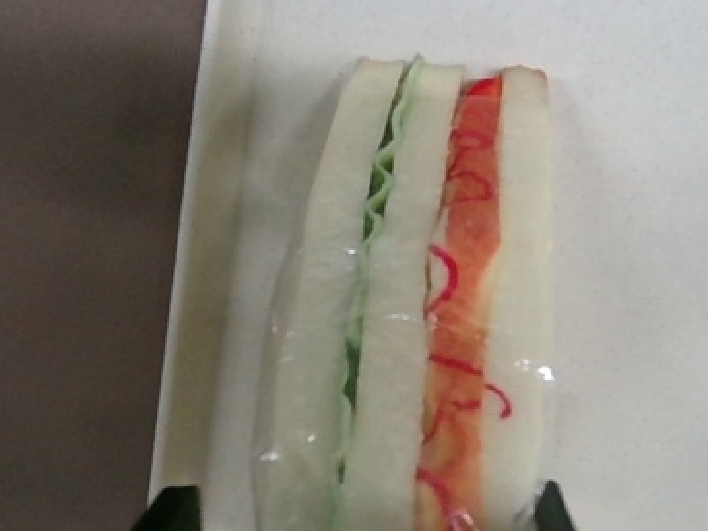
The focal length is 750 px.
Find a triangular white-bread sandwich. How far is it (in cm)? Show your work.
Location: (406, 425)
Endpoints: (271, 378), (541, 398)
Apparent size = √((541 − 271)² + (398 − 378)²) = 271 px
Actual size ≈ 5.0 cm
Depth = focal length × actual size ÷ apparent size = 750 × 5.0 ÷ 271 = 13.8 cm
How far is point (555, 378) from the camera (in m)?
0.210
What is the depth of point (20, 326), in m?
0.201
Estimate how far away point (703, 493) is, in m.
0.221
